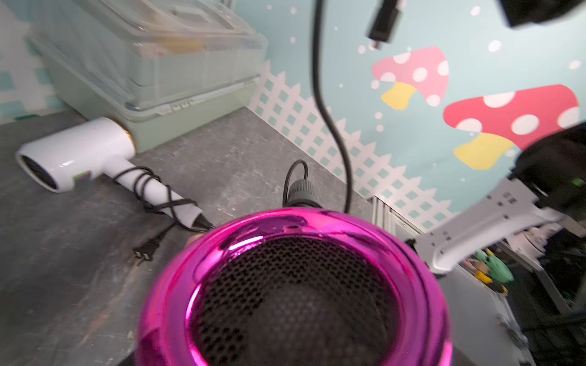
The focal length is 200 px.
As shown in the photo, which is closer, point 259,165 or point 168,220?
point 168,220

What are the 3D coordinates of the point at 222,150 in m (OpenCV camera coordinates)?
(-0.191, -0.066, 0.529)

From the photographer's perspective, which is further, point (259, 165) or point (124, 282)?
point (259, 165)

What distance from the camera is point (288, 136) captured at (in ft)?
2.512

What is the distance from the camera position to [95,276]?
0.273 meters

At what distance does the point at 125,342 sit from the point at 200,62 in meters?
0.429

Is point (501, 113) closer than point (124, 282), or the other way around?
point (124, 282)

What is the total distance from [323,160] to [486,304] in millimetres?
686

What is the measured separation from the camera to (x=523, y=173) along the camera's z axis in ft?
0.941

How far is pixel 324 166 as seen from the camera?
2.533 feet

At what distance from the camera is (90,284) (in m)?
0.265

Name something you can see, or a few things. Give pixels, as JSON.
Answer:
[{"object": "magenta ring", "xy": [292, 227]}]

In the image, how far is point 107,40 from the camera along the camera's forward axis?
28.5 cm

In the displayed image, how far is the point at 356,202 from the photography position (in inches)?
26.66

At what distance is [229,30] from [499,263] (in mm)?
1212

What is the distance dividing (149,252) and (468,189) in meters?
0.817

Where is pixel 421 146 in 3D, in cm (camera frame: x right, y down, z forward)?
(37.8, -8.7, 61.7)

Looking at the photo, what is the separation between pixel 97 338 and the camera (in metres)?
0.241
